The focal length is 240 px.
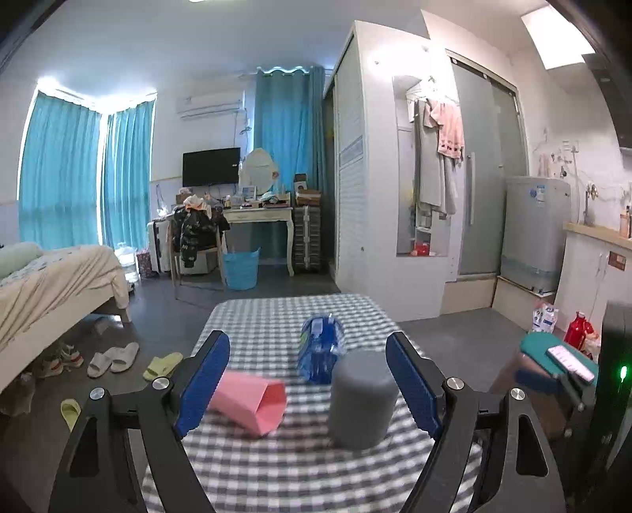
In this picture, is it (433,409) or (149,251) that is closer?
(433,409)

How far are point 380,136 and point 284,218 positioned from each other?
1.396 metres

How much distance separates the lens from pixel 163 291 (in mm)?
2086

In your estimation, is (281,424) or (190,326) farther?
(190,326)

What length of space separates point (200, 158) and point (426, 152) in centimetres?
245.4

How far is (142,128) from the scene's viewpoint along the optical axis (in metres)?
2.394

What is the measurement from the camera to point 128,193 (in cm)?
262.3

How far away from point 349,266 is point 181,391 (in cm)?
175.9

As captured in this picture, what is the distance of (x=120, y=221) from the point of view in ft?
8.871

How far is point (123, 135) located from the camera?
2370mm

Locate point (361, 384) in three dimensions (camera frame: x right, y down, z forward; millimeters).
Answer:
(47, 98, 190)

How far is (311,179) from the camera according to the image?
8.867ft

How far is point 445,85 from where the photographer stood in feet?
3.639

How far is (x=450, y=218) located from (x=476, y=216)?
11.36 inches

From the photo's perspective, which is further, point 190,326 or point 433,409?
point 190,326

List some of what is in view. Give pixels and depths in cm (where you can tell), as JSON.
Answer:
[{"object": "blue-labelled water bottle", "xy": [320, 349]}, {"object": "grey cup", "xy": [362, 399], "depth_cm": 18.8}, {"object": "pink cup", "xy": [253, 401], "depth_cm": 21.9}, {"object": "checked tablecloth", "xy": [284, 474], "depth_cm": 18.0}]

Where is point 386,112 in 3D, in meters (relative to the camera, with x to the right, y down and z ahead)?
(0.464, -0.917, 1.139)

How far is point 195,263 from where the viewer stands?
2.523m
